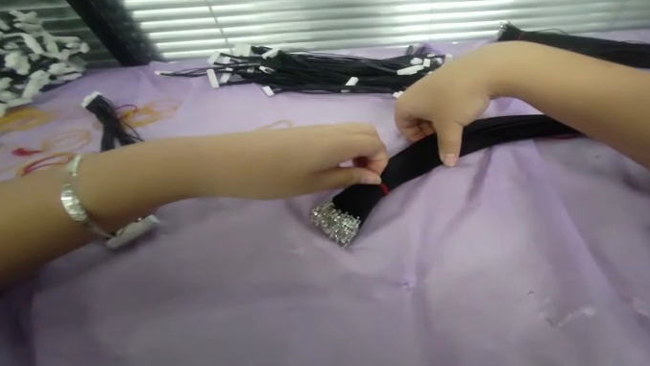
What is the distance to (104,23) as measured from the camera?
0.52m

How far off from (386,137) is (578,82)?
0.572 feet

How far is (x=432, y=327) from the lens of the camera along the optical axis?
15.7 cm

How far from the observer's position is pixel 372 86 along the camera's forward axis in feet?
1.21

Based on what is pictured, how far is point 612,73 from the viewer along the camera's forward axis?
0.13 meters

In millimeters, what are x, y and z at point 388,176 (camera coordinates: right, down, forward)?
(50, -7, 227)

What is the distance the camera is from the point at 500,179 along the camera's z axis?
20.9 cm

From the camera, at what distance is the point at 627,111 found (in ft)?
0.44

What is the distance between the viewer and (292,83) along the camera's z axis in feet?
1.34

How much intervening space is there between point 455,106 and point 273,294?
0.619ft

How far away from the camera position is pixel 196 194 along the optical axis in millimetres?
171

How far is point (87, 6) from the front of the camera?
1.610ft

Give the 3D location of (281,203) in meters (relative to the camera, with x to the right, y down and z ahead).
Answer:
(-0.030, 0.019, 0.242)

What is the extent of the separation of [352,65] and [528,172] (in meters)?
0.32

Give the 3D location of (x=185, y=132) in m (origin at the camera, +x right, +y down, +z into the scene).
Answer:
(-0.143, -0.075, 0.350)
